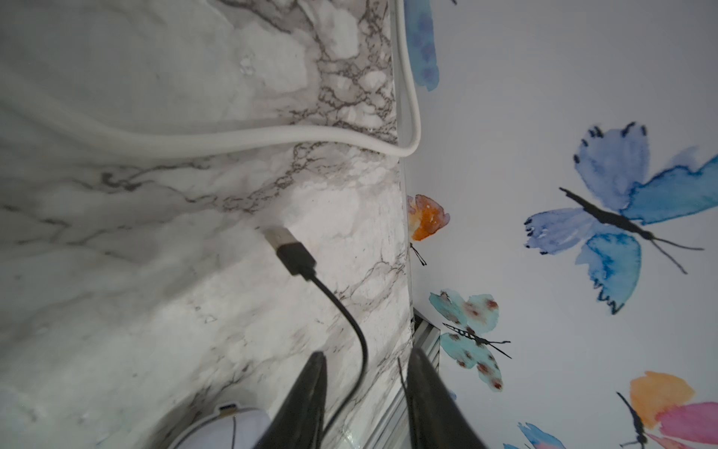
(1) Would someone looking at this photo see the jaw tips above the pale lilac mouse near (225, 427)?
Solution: yes
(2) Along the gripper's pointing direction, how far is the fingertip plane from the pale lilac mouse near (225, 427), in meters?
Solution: 0.006 m
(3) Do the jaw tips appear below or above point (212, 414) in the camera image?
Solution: above
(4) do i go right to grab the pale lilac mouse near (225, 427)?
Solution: no
